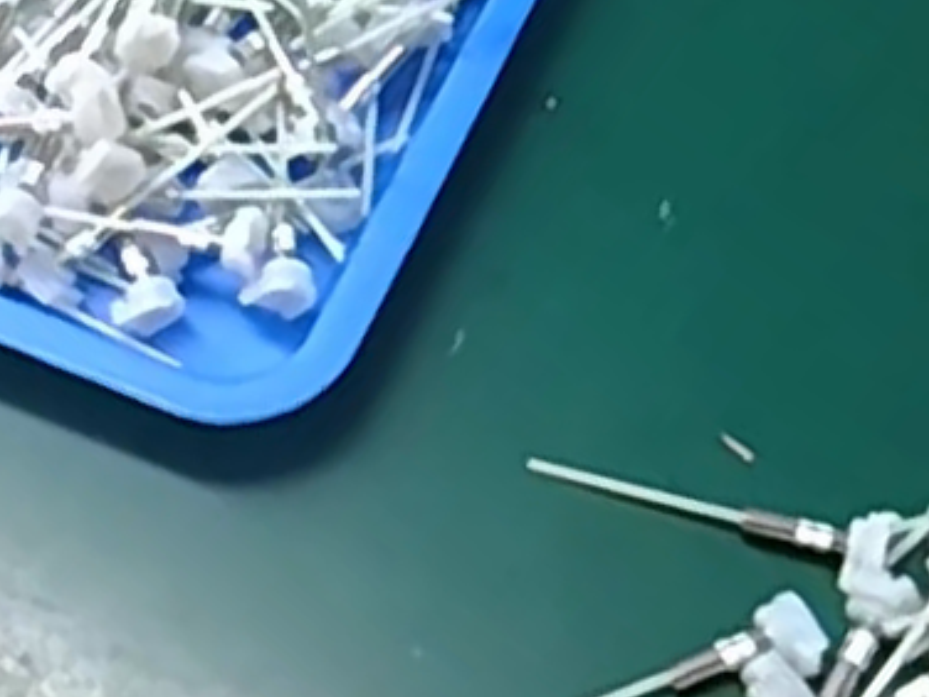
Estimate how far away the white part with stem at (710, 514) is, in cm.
38.6
